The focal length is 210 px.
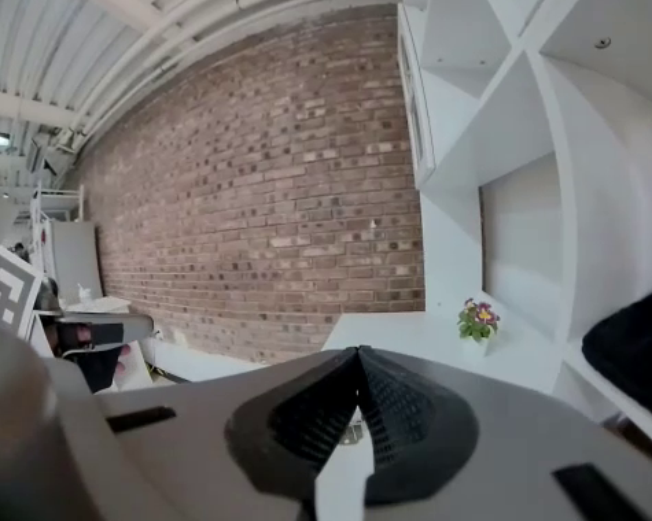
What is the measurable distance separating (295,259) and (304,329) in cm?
37.9

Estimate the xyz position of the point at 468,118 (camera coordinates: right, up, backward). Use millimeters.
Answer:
(196, 202, -210)

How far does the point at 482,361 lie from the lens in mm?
409

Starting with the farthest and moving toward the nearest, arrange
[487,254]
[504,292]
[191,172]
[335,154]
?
[191,172], [335,154], [487,254], [504,292]

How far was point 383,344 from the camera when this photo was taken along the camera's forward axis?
606 millimetres

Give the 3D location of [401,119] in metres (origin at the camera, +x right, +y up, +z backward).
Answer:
(0.336, 0.661, -0.799)

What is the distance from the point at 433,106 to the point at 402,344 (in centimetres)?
69.8

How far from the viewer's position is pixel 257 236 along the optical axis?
3.597ft

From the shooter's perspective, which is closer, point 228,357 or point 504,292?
point 504,292

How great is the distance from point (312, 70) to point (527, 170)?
1.134 metres

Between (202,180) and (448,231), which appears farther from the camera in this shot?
(202,180)

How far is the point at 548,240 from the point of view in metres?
0.354

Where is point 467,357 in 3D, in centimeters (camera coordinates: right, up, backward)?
(35.9, -26.4, -44.2)

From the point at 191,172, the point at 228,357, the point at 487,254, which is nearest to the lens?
the point at 487,254

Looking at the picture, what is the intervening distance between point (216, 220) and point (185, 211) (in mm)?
287

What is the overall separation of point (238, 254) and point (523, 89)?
125.8 centimetres

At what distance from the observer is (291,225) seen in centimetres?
103.1

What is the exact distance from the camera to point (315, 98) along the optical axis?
89.6cm

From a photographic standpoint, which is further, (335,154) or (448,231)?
(335,154)

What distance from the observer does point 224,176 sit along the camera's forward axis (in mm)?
1108

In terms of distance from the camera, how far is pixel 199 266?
1255mm

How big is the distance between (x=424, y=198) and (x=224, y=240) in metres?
1.074

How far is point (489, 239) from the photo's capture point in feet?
2.319
